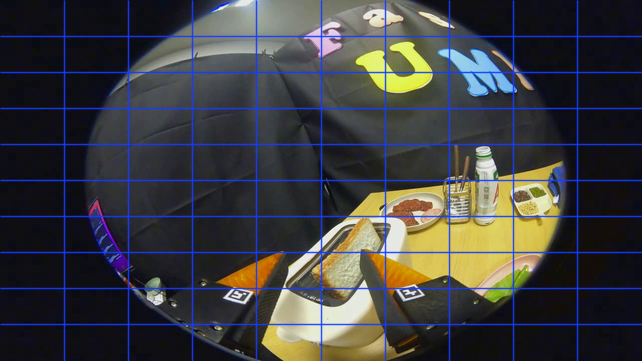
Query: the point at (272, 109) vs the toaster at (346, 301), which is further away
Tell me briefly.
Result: The point at (272, 109) is further.
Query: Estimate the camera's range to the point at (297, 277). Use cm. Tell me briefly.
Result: Maybe 15cm.
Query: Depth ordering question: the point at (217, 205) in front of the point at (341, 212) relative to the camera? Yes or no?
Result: yes
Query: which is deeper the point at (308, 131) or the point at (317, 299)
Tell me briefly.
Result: Farther: the point at (308, 131)
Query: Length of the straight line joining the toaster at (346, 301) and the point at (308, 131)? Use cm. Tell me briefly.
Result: Roughly 94cm in a straight line.
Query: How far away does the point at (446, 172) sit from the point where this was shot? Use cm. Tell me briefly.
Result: Around 54cm.
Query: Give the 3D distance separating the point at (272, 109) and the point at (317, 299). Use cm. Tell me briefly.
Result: Best guess: 94cm.
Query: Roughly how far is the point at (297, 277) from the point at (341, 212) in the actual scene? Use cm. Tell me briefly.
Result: 88cm or so.
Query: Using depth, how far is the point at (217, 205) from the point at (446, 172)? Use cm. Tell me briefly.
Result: I'd say 97cm.
